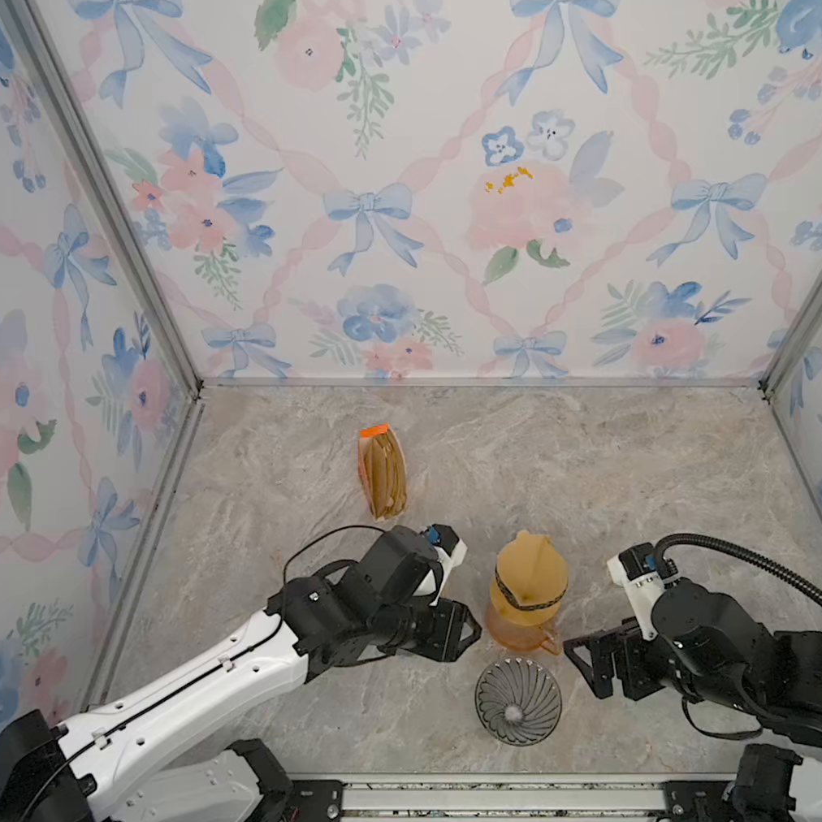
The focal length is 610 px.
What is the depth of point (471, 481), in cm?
109.1
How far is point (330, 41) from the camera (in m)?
0.819
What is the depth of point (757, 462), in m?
1.128
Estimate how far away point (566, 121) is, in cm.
90.1
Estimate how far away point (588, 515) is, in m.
1.046
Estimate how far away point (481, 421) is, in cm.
118.4
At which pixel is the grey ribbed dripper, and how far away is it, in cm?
(517, 702), 82.5 cm
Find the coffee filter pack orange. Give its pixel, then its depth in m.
(380, 459), 1.016 m
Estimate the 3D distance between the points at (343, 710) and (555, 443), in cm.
59.9
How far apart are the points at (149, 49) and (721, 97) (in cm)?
80.0
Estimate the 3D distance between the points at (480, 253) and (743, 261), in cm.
46.7
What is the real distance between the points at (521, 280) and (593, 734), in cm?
75.5
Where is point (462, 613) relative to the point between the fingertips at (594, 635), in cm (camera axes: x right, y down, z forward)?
-15.6, -3.2, -2.2
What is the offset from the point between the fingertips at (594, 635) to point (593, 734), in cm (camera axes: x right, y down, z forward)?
2.4, 16.8, 10.8
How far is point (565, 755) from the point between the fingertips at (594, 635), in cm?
21.0
